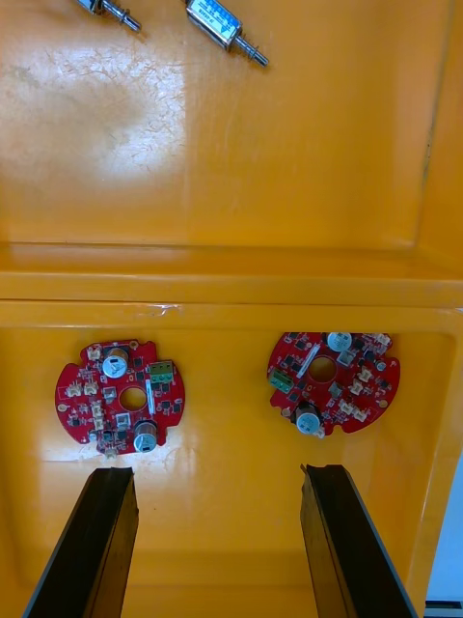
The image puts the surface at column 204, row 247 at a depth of 10 in.
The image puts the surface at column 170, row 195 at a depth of 10 in.
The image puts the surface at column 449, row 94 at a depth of 9 in.
